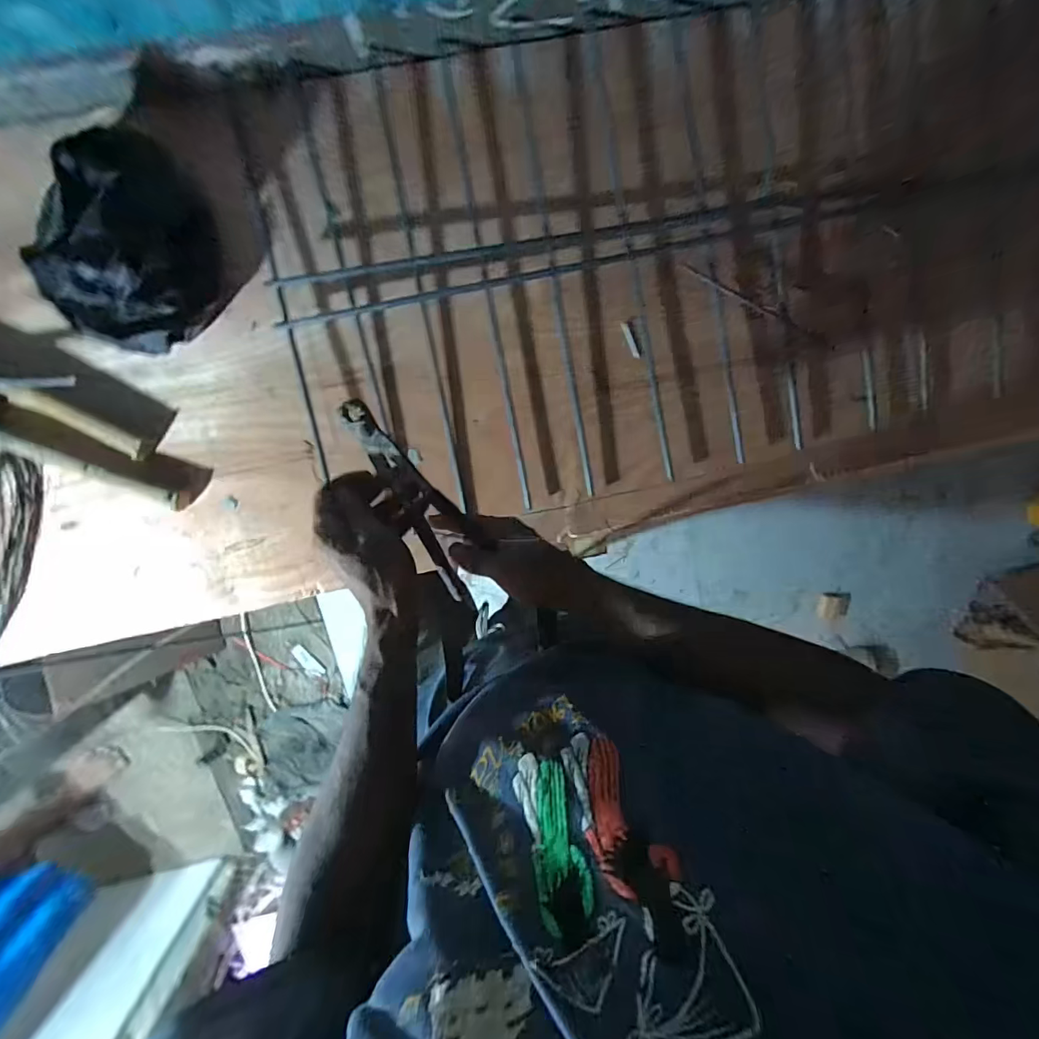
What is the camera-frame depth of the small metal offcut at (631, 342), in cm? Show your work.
Edge pixels: (625, 320), (639, 359)
True size parallel to the image plane ~ 5.8 cm
Size in pixels = sqrt((639 - 625)**2 + (359 - 320)**2) = 41 px
Focal length ~ 450 px
Distance from the camera = focal length * true size / size in pixels = 450 * 5.8 / 41 = 63.7 cm
